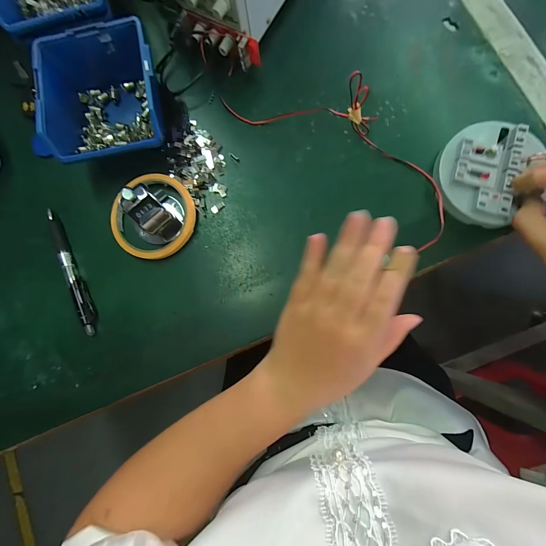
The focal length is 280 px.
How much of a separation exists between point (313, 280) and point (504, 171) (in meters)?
0.22

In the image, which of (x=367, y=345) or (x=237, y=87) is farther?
(x=237, y=87)

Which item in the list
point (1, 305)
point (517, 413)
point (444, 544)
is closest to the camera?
point (444, 544)

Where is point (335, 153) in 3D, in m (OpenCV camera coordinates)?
(0.068, -0.130, 0.306)

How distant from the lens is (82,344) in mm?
290

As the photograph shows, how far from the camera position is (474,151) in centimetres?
27.4

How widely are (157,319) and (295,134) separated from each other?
0.26 metres

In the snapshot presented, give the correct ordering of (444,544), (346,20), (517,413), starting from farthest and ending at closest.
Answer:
(517,413) → (346,20) → (444,544)

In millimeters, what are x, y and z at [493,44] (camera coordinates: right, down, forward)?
(241, -251, 308)

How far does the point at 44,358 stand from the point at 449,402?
0.47m

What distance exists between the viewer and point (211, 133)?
31.6 cm

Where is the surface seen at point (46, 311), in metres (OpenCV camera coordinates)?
(-0.239, 0.040, 0.296)

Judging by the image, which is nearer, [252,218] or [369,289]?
[369,289]

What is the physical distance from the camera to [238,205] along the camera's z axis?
305 mm

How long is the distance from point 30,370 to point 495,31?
24.48 inches

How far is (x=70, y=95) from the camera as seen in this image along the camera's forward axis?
11.92 inches

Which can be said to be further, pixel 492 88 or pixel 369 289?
pixel 492 88

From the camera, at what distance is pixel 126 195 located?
9.74 inches

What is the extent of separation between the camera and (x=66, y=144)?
11.11 inches

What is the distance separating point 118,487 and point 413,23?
0.56 metres

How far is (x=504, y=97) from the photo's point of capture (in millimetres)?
298

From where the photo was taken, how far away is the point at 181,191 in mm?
297

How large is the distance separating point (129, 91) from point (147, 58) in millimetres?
78
